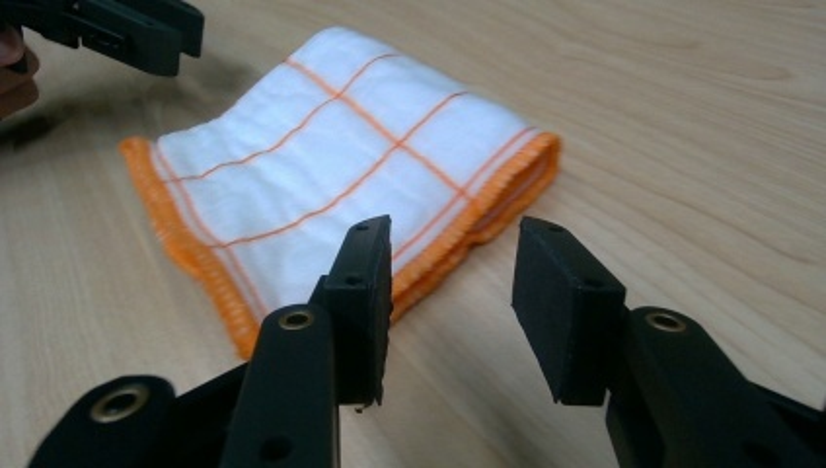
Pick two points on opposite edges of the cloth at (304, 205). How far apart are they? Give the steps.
Actual size ≈ 13.2 cm
Endpoints: (189, 270), (492, 101)
Size in the image = √((492 - 189)² + (270 - 101)²) = 347 px
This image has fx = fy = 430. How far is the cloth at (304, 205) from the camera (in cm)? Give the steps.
Distance from the camera = focal length × actual size / size in the image = 430 × 13.2 / 347 = 16.4 cm
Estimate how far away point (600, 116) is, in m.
0.195
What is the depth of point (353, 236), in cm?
9.0
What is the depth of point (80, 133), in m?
0.255
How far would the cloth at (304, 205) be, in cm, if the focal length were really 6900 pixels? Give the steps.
Distance from the camera = focal length × actual size / size in the image = 6900 × 13.2 / 347 = 262.5 cm
